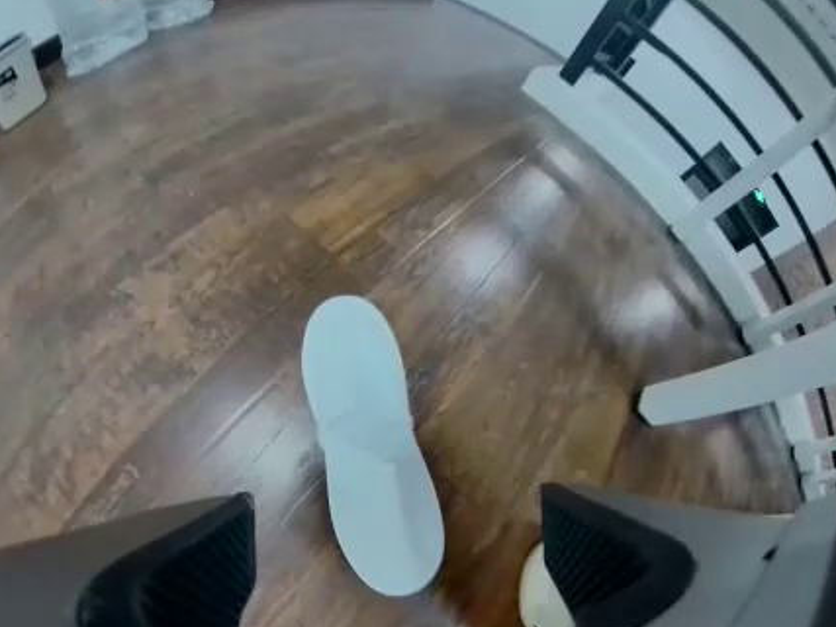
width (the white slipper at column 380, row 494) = 10.0 centimeters
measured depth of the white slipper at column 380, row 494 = 29.3 centimeters
